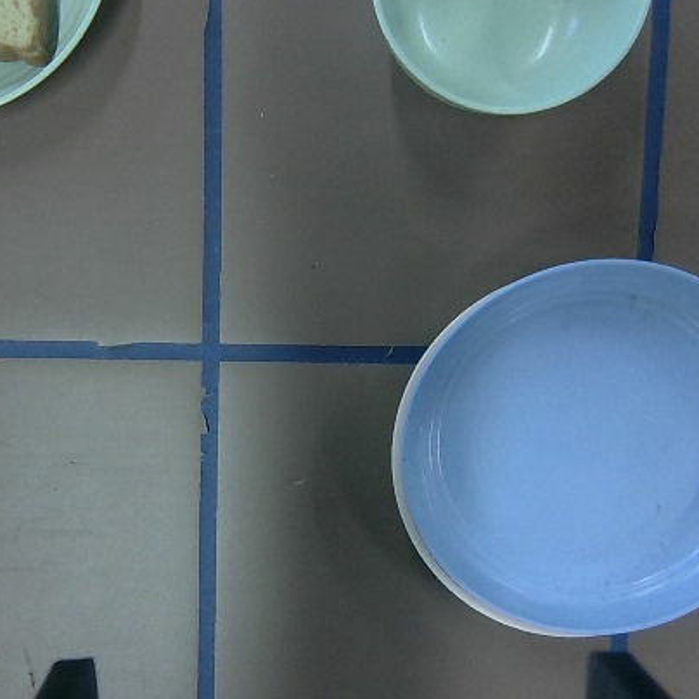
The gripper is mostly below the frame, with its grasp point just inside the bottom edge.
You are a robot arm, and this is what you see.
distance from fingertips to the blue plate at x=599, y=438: 33.8 cm
